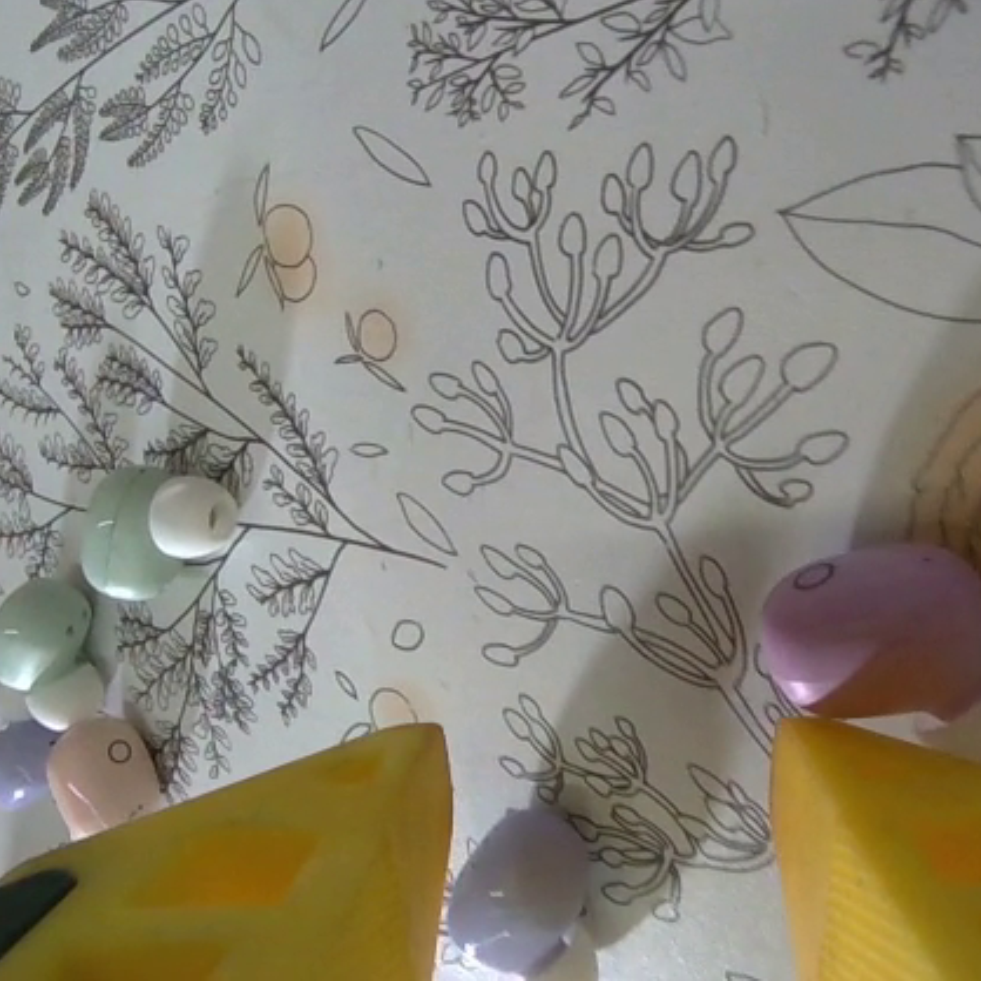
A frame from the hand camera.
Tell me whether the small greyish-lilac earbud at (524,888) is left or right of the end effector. Looks like left.
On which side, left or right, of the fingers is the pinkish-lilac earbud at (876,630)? My answer: right.
